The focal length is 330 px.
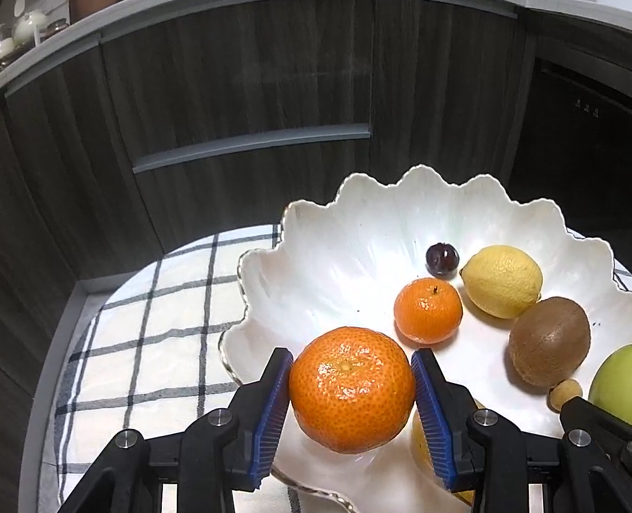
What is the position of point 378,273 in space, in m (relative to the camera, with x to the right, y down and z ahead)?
(0.051, 0.014, 0.267)

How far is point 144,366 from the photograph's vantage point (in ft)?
0.743

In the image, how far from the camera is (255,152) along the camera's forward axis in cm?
72.7

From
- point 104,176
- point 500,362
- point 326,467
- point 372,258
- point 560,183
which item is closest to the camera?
point 326,467

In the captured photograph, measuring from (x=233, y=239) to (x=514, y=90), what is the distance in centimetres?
77.3

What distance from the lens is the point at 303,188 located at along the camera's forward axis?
2.643ft

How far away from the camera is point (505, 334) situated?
0.696 feet

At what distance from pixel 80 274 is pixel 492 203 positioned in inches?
45.10

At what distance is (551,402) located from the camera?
15.9cm

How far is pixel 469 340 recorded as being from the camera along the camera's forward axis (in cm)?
21.5

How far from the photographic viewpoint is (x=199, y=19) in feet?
1.674

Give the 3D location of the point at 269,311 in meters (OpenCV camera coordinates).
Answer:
(-0.030, 0.034, 0.203)

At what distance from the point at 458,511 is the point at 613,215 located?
2.079ft

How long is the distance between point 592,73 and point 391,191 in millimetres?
573

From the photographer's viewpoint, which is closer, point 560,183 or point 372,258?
point 372,258

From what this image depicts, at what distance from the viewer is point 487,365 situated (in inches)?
7.79

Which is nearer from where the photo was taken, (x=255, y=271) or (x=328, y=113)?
(x=255, y=271)
